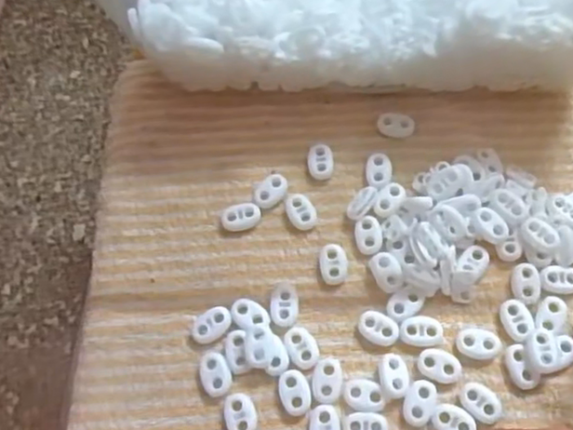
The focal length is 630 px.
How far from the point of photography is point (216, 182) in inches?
15.10

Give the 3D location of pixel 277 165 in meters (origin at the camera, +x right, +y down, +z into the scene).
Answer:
(-0.004, -0.030, 0.383)

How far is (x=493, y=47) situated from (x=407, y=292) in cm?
13.9

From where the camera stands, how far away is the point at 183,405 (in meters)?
0.338

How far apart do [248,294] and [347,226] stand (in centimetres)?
6.7

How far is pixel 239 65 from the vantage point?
1.180ft

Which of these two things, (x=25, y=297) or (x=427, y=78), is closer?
(x=427, y=78)

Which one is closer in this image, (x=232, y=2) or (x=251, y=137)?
(x=232, y=2)

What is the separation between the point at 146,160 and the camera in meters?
0.393

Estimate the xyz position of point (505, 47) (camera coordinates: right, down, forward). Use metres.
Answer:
(0.117, -0.090, 0.325)

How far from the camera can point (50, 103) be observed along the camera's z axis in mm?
1058

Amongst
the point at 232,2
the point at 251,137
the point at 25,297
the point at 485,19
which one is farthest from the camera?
the point at 25,297

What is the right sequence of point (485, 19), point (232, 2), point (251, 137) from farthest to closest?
point (251, 137), point (232, 2), point (485, 19)

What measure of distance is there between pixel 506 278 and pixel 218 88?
199mm

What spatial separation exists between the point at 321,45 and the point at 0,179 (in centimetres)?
79.5

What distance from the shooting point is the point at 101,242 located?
379mm

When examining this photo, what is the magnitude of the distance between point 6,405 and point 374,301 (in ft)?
2.242

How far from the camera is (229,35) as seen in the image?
34.5cm

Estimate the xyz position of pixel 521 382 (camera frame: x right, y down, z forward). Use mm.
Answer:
(119, 84, 313)

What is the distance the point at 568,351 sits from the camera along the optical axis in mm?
313

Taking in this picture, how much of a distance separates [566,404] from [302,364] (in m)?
0.134

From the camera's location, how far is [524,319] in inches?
12.78

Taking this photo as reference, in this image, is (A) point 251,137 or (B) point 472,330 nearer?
(B) point 472,330
